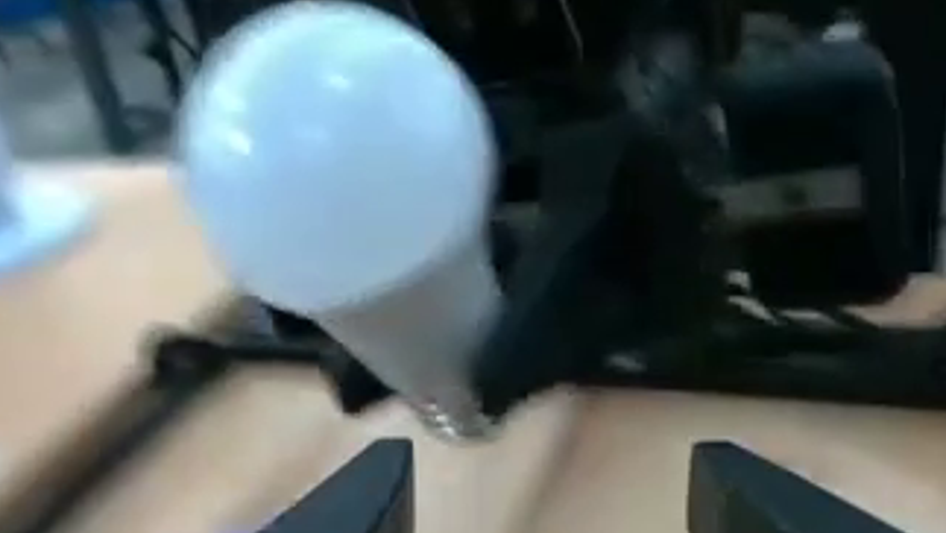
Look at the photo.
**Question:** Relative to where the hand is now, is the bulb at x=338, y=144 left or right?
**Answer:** left

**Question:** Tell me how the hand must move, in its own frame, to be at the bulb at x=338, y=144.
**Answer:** left 1.3 inches; up 1.1 inches; forward 2.4 inches

